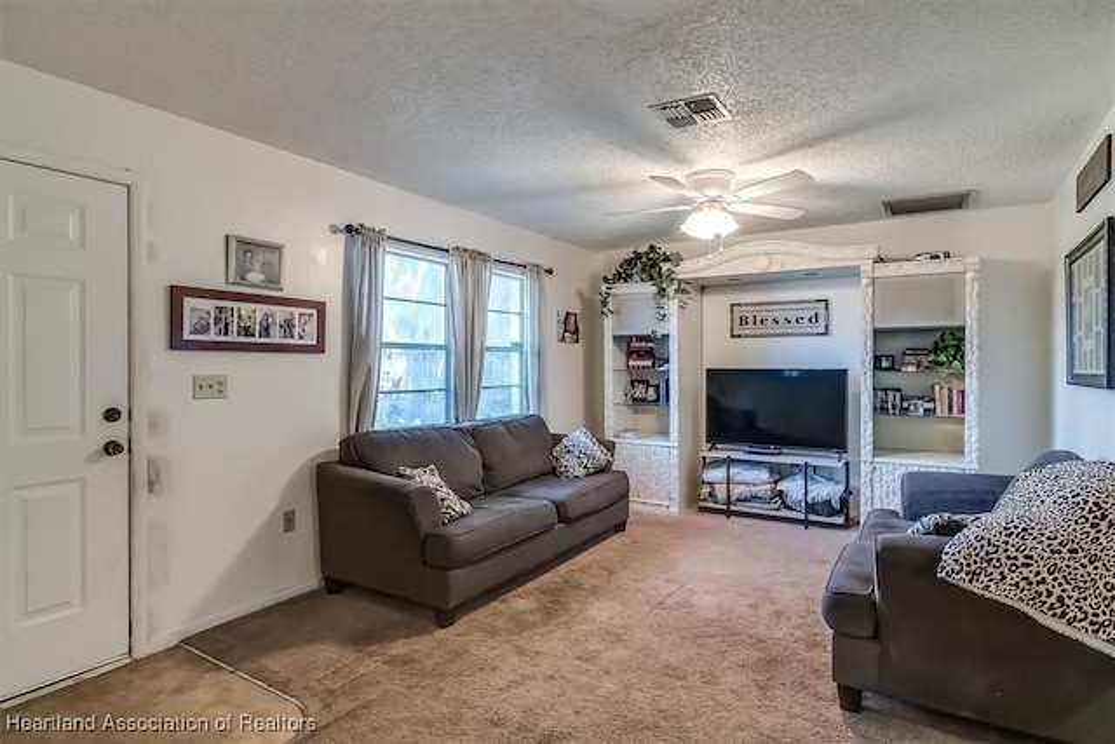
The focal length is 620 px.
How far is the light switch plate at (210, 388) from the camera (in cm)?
301.4
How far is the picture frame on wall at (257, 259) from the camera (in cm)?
320.1
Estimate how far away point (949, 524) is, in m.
2.25
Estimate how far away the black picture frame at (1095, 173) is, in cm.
300.0
